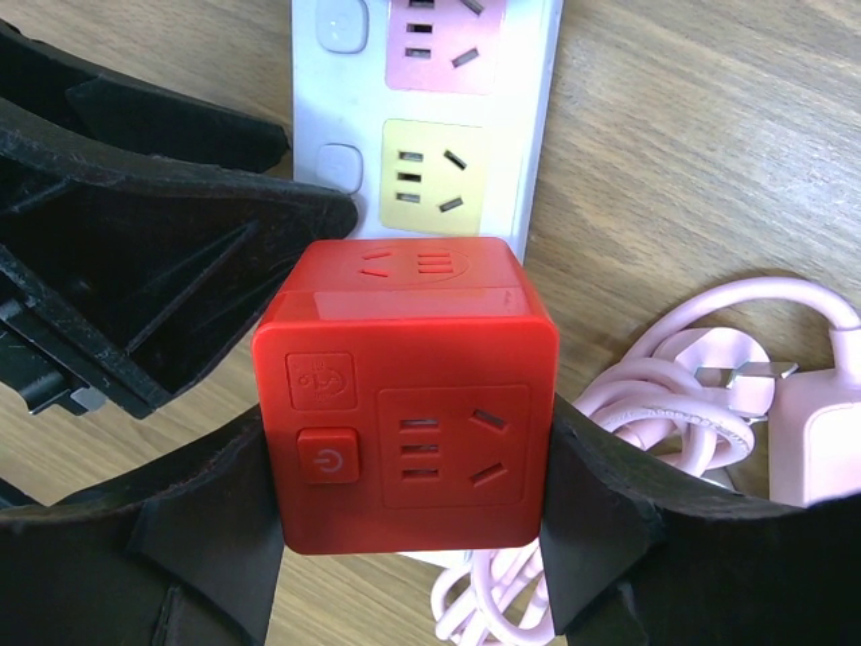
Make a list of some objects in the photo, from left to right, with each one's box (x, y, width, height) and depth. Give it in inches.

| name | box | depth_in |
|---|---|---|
| white power strip | [293, 0, 269, 258] | 6.2 |
| pink power extension cord | [430, 277, 431, 369] | 6.3 |

